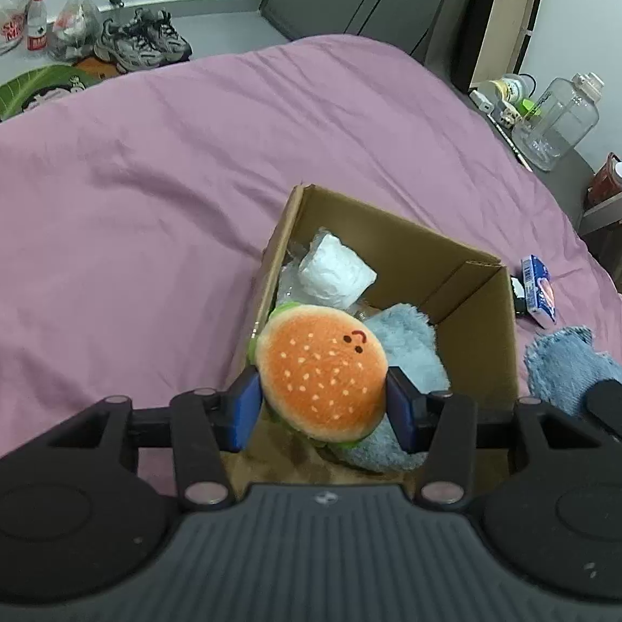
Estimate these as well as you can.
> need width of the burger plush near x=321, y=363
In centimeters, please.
4.3cm
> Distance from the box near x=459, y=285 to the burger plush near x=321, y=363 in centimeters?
17.9cm
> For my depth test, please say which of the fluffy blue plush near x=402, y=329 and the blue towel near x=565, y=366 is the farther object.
the fluffy blue plush
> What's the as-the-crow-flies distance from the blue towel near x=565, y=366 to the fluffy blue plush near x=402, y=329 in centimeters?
9.9cm
